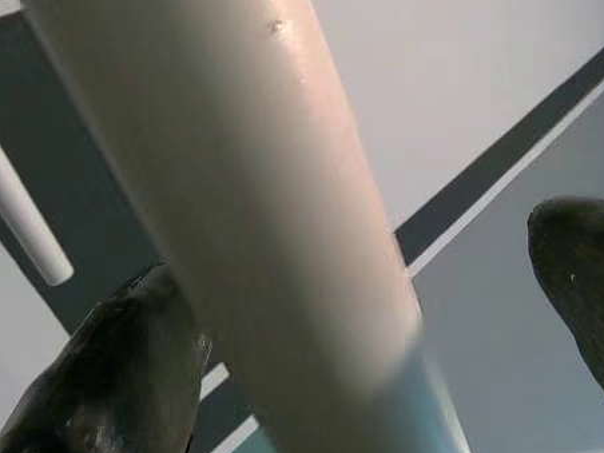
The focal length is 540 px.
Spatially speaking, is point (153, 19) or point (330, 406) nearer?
point (153, 19)

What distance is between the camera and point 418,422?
0.275ft

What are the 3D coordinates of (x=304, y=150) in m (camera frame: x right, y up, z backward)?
(0.000, 0.009, -0.066)

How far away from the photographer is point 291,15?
0.062m

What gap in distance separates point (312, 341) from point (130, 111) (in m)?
0.037

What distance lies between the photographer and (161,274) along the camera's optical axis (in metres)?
0.081

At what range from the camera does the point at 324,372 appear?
0.076 metres

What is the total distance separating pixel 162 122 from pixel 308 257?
0.024 meters

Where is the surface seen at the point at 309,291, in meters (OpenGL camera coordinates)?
(0.001, -0.008, -0.071)

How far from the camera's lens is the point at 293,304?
0.072 metres

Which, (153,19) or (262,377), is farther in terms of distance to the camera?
(262,377)

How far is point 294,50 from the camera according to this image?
63 mm

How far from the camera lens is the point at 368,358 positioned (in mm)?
77

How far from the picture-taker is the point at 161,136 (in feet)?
0.205

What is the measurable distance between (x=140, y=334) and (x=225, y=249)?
0.016 meters

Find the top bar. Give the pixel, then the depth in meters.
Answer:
(226,138), 0.062 meters

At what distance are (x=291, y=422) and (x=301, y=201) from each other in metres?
0.035

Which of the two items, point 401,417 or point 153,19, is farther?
point 401,417
